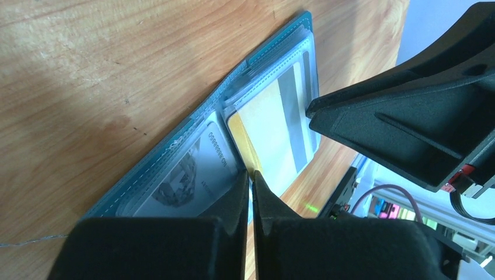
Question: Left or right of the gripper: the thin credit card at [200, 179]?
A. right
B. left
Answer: B

